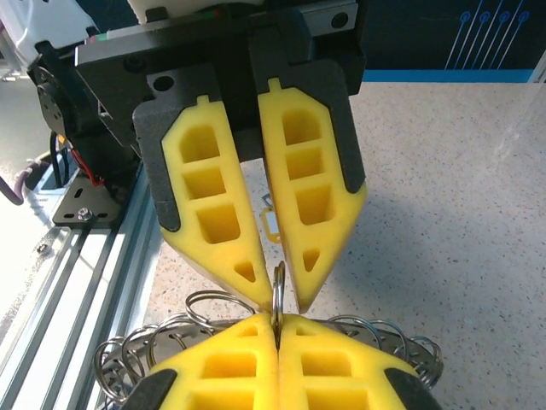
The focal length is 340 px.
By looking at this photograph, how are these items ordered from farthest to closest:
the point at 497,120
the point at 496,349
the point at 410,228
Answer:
the point at 497,120 > the point at 410,228 > the point at 496,349

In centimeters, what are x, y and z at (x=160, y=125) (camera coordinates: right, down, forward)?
(-3.3, -2.4, 9.6)

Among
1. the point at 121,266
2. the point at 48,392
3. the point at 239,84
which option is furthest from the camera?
the point at 121,266

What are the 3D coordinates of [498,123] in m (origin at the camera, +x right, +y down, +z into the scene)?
(0.350, -0.132, 0.516)

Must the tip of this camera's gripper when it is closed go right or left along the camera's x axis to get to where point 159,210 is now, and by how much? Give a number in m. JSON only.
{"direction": "left", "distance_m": 0.033}

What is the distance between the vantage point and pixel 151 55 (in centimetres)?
10.0

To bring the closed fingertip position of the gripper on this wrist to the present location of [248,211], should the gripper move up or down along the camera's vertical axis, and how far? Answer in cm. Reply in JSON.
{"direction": "up", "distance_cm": 3.4}

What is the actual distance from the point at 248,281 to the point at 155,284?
243mm

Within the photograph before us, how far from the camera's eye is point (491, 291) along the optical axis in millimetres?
309

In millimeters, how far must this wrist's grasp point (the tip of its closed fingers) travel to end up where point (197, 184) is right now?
48

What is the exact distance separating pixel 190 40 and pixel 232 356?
0.088m

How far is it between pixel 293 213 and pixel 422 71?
2.303ft

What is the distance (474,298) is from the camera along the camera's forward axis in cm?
30.4

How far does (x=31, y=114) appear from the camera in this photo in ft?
1.666

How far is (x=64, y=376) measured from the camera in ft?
0.824

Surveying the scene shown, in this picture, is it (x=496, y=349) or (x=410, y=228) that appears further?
(x=410, y=228)

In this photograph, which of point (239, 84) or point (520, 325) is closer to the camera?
point (239, 84)

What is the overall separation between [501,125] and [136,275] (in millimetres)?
557

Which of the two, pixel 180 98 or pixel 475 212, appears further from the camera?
pixel 475 212

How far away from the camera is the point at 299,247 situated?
0.302 feet

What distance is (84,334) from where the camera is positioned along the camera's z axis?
0.899 ft

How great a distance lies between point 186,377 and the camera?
2.40 inches

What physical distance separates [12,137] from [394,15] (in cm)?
65.0

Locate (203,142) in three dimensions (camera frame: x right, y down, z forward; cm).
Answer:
(-2.1, -2.0, 9.9)

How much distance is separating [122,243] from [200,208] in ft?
0.935

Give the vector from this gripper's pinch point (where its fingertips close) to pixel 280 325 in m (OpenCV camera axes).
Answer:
(0.000, -0.006, -0.010)

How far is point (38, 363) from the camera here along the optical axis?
0.257m
